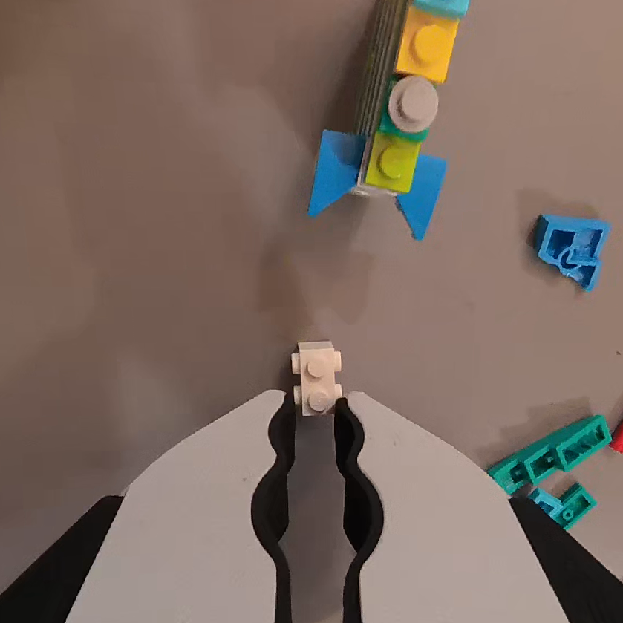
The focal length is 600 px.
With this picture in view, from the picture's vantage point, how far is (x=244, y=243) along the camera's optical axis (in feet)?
0.474

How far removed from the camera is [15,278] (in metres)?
0.141

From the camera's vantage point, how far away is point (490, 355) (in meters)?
0.153

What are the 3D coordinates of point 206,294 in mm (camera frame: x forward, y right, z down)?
(145, -25, -2)

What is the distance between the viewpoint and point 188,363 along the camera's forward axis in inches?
5.77

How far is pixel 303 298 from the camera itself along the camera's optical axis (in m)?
0.147

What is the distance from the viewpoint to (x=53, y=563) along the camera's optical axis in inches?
3.06

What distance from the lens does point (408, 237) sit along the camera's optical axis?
147mm

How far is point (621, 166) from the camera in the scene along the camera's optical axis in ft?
0.491

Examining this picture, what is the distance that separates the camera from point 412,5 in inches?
3.90

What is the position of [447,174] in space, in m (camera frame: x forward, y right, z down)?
(0.146, 0.031, -0.029)
